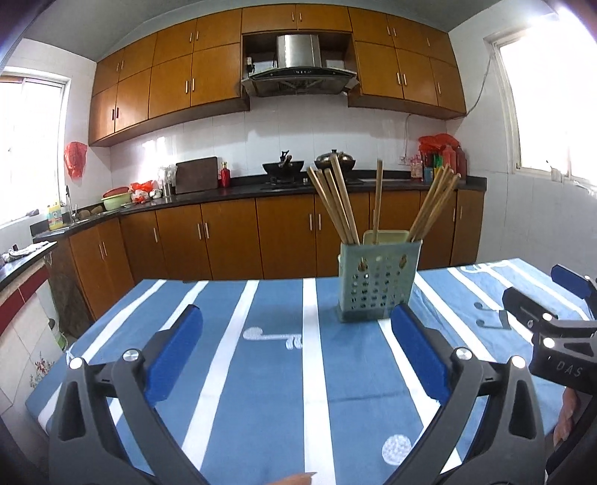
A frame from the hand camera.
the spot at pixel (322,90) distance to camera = 1658 mm
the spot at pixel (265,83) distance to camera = 1413 mm
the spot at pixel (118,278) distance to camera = 1361 mm
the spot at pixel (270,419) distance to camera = 202 mm
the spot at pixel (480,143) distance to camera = 1421 mm
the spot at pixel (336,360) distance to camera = 292 mm
